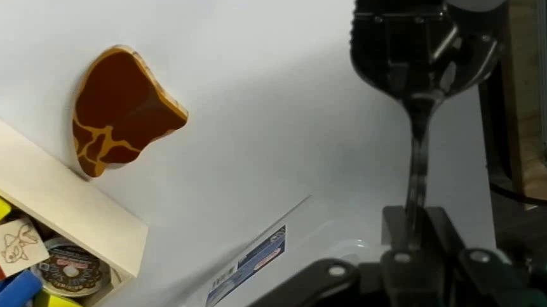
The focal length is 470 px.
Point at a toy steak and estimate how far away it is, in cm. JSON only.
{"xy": [120, 105], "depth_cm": 30.5}
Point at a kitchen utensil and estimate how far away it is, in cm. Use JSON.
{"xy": [399, 36], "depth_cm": 14.9}
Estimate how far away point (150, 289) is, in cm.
39.4
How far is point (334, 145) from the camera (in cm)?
36.2
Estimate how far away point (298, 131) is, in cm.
35.0
